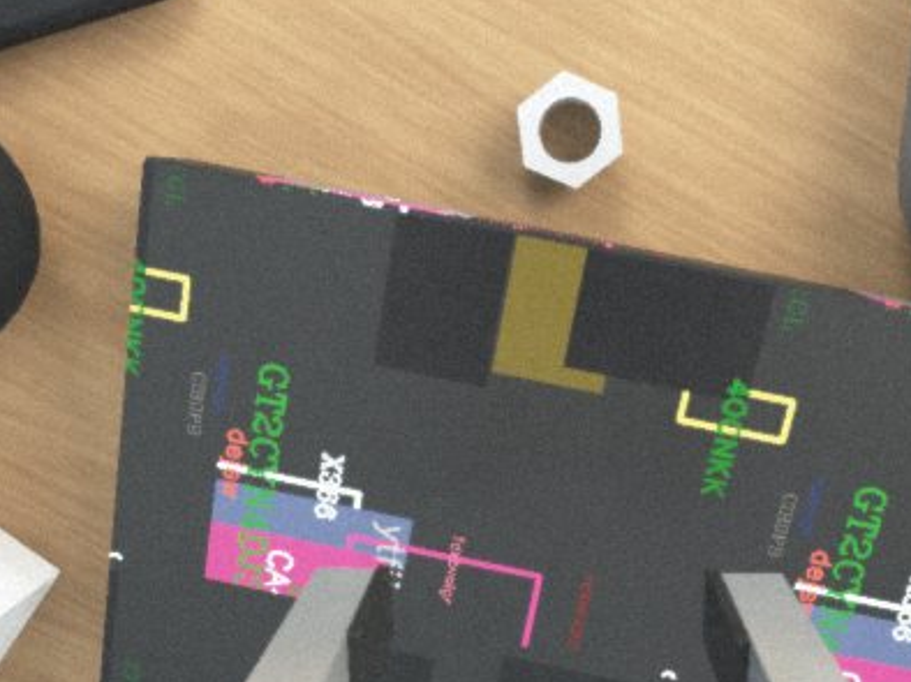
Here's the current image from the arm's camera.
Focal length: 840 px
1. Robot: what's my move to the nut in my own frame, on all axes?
0.4 centimetres to the right, 8.4 centimetres up and 4.5 centimetres forward, relative to the hand.
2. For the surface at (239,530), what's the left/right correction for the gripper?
Roughly 6.5 centimetres to the left for the surface at (239,530).
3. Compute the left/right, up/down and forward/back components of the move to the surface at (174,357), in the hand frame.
Estimate: 7.6 centimetres to the left, 3.2 centimetres up and 3.9 centimetres forward.
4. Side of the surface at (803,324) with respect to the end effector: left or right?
Should be right.
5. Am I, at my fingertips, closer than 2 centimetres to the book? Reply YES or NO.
NO
